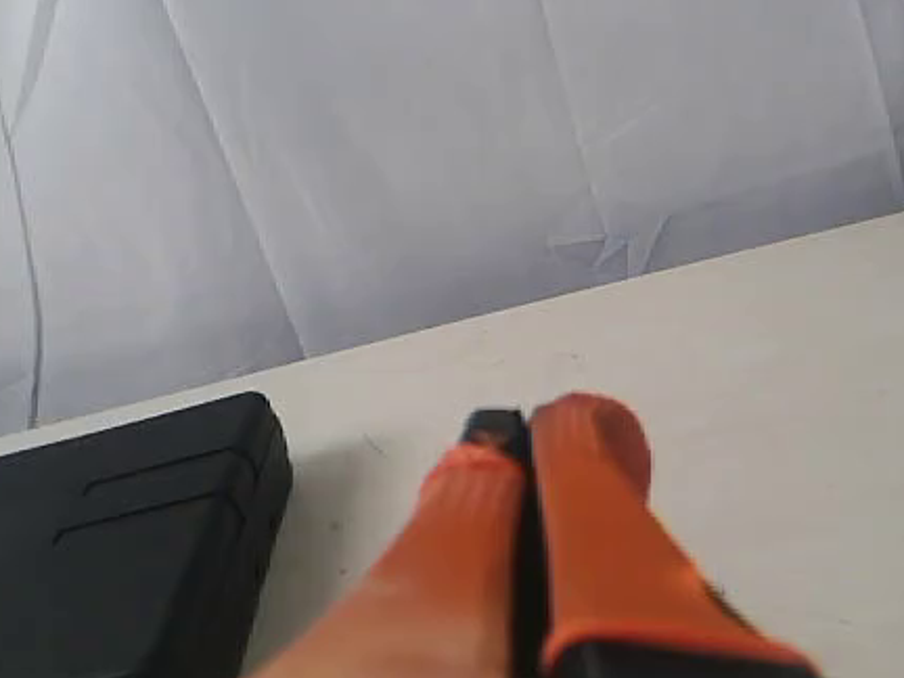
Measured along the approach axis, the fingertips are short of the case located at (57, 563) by 267 millimetres.
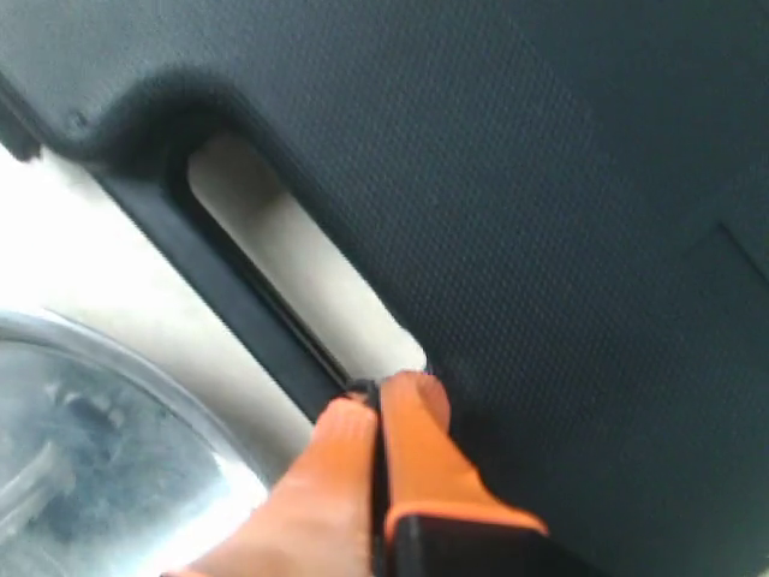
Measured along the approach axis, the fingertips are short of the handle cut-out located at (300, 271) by 85 millimetres.
